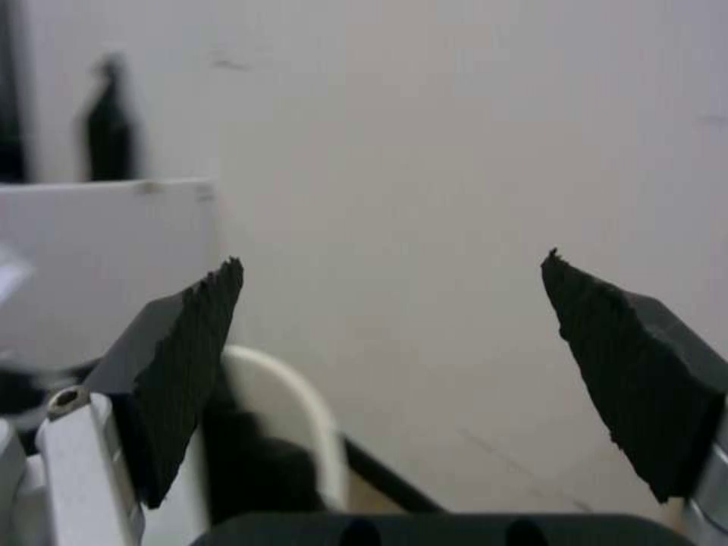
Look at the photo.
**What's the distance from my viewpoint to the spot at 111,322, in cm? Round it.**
84 cm or so.

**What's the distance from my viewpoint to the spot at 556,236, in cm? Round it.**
61 cm or so.

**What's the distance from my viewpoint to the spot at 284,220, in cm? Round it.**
91 cm or so.

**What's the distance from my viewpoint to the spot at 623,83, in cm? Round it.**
53 cm or so.

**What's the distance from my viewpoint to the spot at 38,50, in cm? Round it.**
144 cm or so.

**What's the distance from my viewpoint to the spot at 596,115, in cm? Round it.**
56 cm or so.

